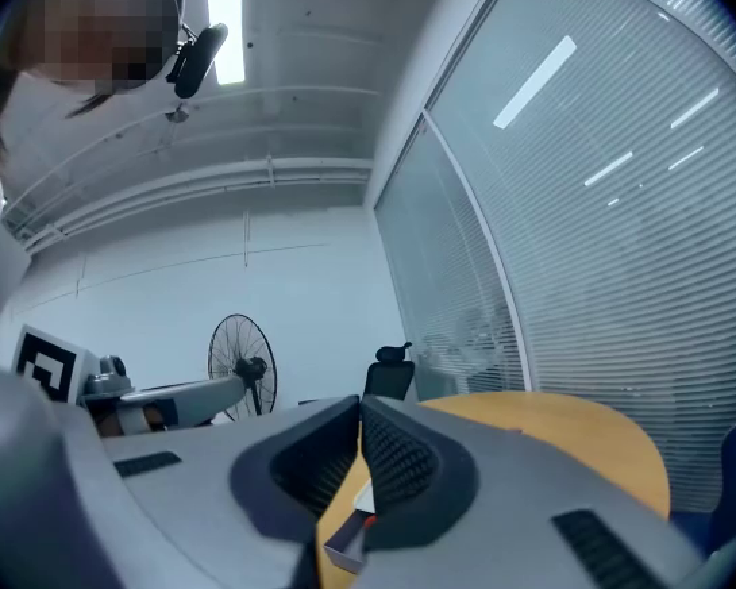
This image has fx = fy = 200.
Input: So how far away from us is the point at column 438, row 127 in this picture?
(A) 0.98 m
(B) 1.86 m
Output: (A) 0.98 m
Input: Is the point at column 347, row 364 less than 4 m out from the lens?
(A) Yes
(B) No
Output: (A) Yes
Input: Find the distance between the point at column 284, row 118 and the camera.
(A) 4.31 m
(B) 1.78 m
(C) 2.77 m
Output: (B) 1.78 m
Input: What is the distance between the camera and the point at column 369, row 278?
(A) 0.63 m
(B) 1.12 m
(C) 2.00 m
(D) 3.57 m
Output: (C) 2.00 m
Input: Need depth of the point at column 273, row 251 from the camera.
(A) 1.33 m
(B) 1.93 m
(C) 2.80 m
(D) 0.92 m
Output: (B) 1.93 m
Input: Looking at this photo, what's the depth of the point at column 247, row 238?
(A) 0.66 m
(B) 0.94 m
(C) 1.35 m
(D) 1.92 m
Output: (D) 1.92 m
